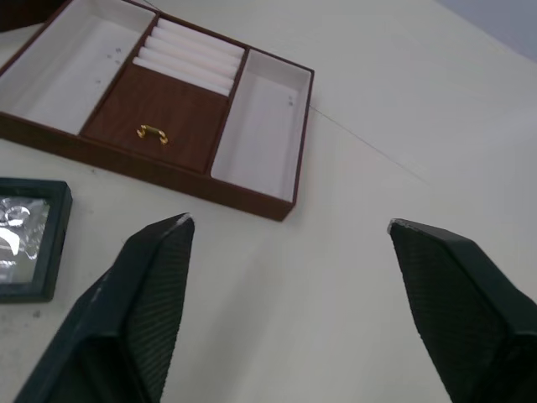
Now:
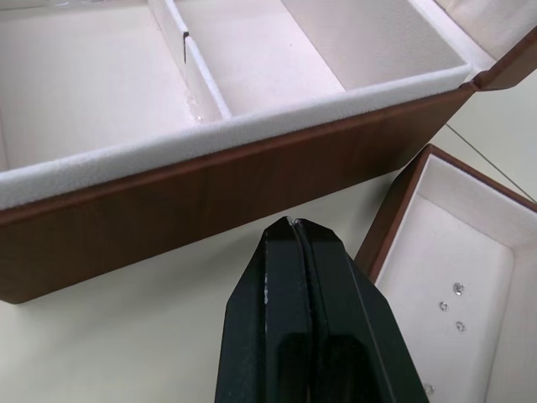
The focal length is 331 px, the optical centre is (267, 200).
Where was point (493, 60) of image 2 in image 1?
out of view
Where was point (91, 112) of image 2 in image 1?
out of view
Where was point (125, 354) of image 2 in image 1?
out of view
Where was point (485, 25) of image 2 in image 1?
out of view
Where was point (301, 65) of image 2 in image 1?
out of view
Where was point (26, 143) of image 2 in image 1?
out of view
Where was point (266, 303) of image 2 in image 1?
on the gripper
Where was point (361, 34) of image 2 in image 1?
out of view
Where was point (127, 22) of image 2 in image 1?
out of view
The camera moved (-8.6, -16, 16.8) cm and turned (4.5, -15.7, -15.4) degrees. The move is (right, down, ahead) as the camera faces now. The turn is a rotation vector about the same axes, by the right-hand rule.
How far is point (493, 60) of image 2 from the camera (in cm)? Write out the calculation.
Match in image 1: out of view, so can't triangulate
Depth ≈ 12.9 cm
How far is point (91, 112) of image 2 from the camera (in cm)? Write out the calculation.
Match in image 1: out of view, so can't triangulate
Depth ≈ 15.2 cm
